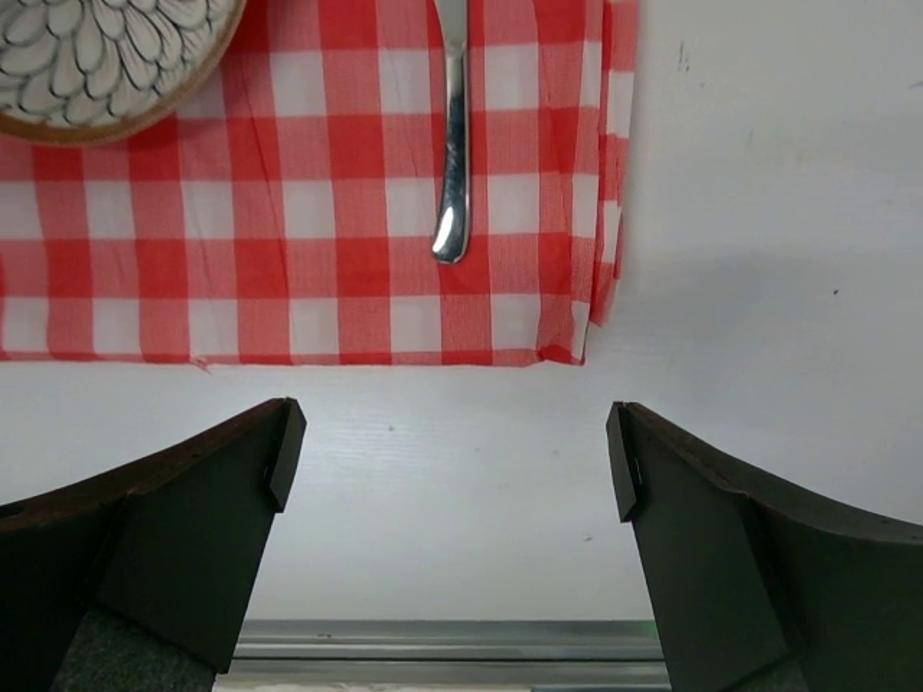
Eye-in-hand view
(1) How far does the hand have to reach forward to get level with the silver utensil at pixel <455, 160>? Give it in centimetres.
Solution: 18.5 cm.
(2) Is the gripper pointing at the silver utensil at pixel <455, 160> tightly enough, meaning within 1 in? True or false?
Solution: False.
